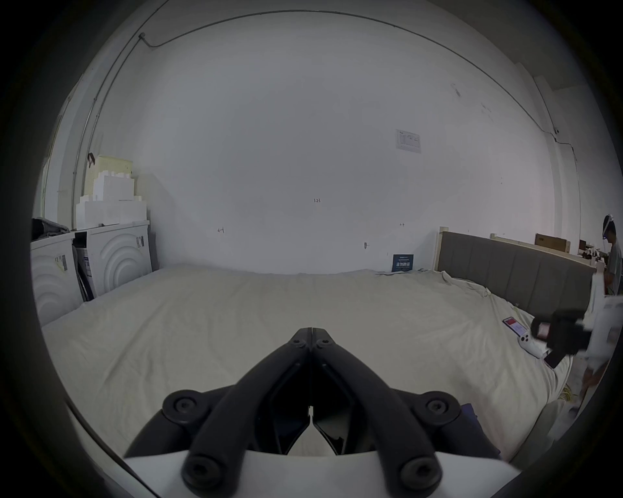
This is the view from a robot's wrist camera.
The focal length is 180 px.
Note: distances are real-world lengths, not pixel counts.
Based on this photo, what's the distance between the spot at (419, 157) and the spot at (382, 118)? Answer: 39.6cm
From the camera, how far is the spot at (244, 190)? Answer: 110.1cm
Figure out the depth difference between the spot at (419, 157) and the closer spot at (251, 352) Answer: 68.2cm
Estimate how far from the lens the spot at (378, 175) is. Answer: 112.0cm
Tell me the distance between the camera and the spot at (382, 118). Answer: 103.9cm
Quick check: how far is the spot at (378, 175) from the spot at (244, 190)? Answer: 89.1cm
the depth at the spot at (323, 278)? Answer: 104.8cm
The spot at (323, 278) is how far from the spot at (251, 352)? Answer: 67.6cm
